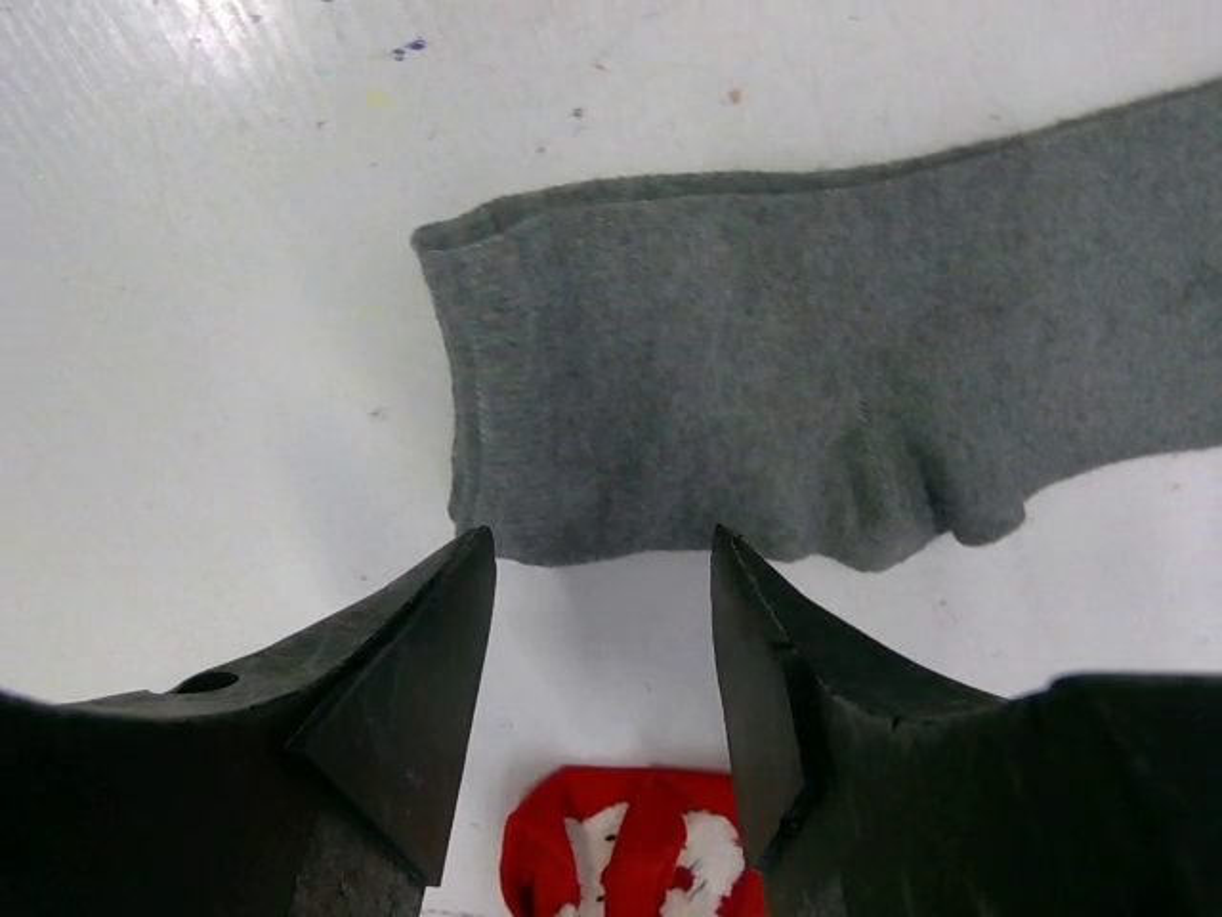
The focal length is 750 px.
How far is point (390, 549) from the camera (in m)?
0.185
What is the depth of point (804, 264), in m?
0.165
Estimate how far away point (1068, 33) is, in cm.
15.1
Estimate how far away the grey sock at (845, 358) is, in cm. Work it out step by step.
Physical size ≈ 9.8 cm
Edge pixels: (815, 175), (880, 569)
Size in the image = √((880 - 815)² + (569 - 175)²) = 399 px
Distance from the camera = focal length × physical size / size in the image = 750 × 9.8 / 399 = 18.4 cm
